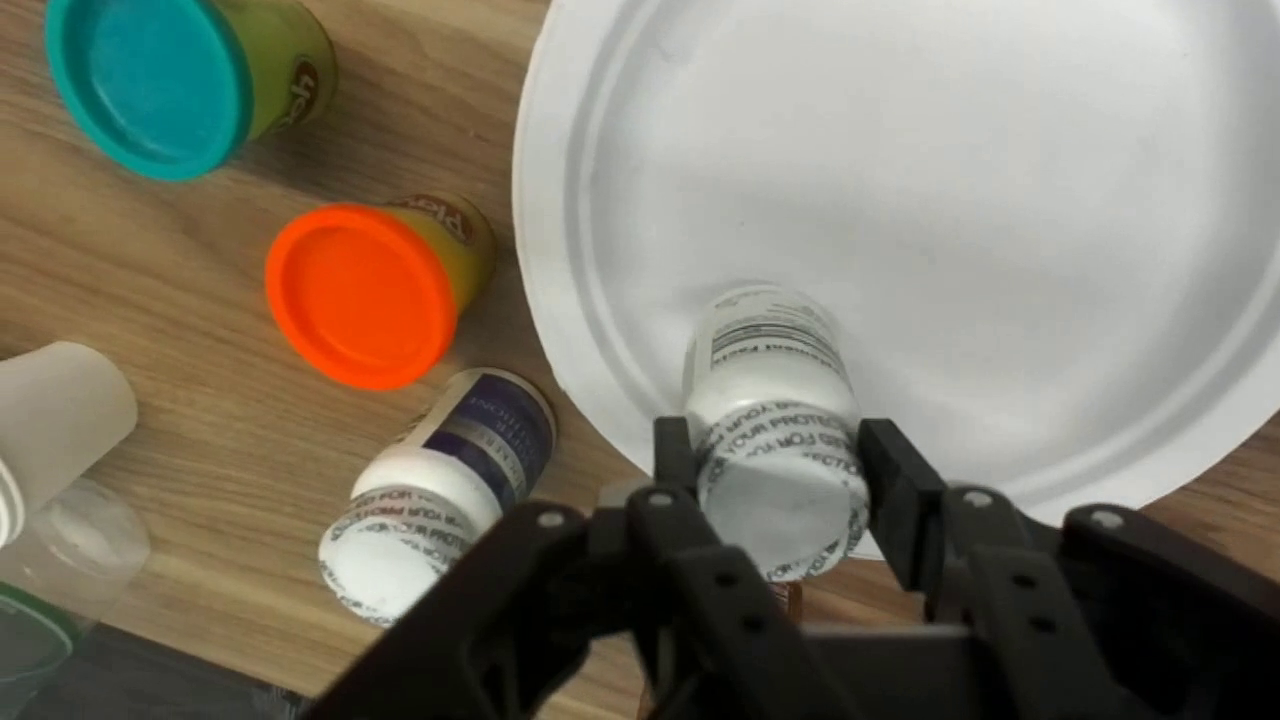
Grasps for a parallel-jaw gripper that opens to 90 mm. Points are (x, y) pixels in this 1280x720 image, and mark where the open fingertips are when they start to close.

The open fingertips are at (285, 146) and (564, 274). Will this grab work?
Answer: No

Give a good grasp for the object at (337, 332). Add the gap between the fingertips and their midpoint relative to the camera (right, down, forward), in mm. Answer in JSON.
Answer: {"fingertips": [[329, 160], [480, 367]], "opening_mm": 73, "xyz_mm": [-70, -29, 218]}

